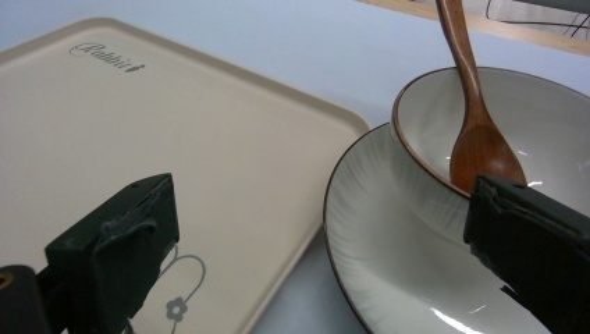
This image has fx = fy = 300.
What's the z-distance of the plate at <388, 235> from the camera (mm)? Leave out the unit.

182

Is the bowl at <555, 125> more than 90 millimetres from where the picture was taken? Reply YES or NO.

YES

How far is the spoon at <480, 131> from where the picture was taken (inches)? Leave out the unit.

6.8

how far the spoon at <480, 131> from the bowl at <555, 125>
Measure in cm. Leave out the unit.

4.7

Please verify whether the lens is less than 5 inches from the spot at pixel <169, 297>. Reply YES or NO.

NO

